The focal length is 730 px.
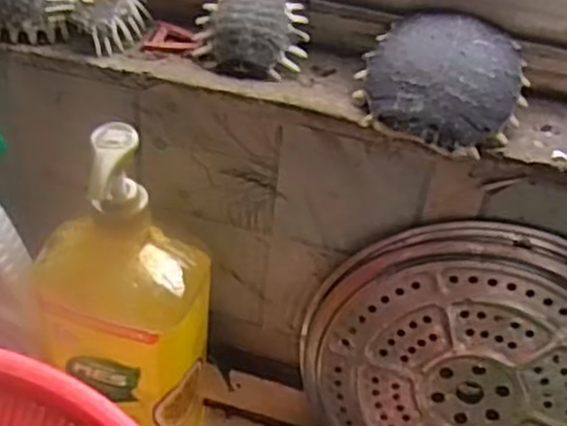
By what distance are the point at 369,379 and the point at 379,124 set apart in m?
0.205

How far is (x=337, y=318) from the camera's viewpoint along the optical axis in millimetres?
534

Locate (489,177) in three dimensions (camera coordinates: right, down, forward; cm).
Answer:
(12.7, -2.2, 45.6)

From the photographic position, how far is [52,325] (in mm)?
490

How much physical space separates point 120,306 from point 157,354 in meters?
0.040

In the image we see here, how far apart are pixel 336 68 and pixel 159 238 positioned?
16.4 cm

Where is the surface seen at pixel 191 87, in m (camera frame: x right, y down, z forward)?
(-0.060, -0.082, 0.476)

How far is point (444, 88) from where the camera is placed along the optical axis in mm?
444

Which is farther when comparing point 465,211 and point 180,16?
point 180,16

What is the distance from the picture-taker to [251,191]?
518 millimetres

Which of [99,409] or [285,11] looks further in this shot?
[285,11]

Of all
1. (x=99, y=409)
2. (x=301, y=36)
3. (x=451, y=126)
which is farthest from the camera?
(x=301, y=36)

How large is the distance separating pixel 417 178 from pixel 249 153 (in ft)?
0.372

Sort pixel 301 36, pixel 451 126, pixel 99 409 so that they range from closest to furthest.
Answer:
pixel 99 409 < pixel 451 126 < pixel 301 36

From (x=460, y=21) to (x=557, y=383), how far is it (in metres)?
0.254

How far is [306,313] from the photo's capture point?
21.78 inches

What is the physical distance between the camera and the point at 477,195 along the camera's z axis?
0.467m

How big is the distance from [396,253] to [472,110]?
0.377 feet

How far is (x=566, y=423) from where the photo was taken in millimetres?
520

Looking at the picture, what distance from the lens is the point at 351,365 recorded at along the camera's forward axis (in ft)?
1.795

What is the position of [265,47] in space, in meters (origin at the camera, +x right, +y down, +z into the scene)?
(-0.011, -0.108, 0.476)

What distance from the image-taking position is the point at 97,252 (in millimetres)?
458
